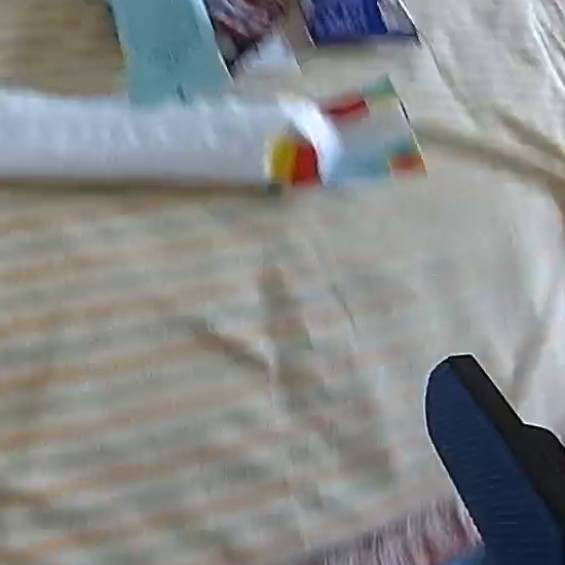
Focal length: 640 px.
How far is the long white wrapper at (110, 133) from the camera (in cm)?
23.4
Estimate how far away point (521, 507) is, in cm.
7.2
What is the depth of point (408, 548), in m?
0.194
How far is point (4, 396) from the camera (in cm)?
18.6
